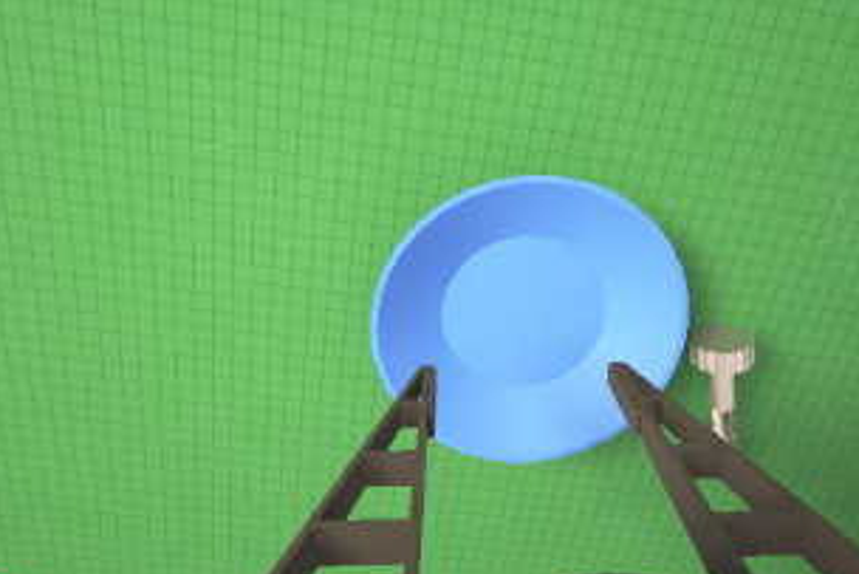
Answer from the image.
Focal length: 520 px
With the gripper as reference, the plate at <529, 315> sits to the right.
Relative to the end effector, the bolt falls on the right.
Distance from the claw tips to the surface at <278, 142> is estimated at 5.7 in.
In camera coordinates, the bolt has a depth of 9.4 in.
